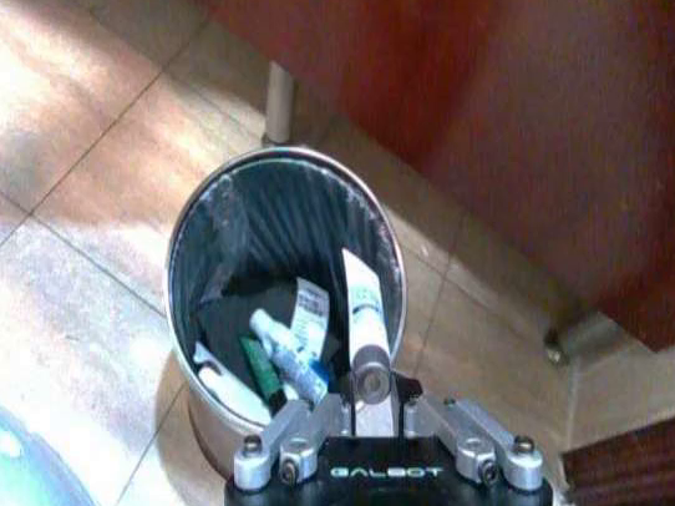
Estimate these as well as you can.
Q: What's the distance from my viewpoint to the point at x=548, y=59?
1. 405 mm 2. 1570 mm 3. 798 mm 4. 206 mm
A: 1. 405 mm
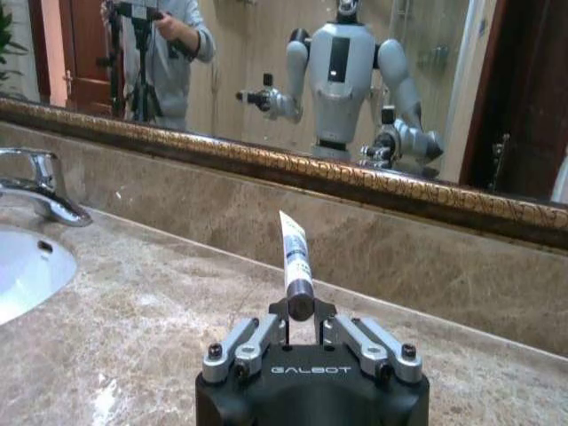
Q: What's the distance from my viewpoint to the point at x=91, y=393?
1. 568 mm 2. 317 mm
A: 2. 317 mm
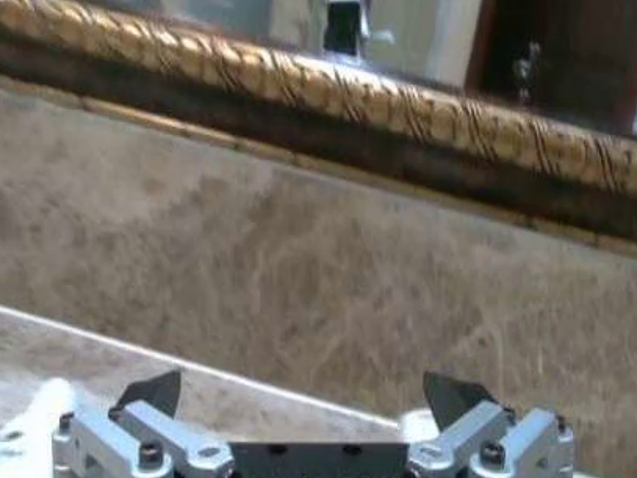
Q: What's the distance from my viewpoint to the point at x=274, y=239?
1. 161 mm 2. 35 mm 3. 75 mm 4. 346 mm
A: 4. 346 mm
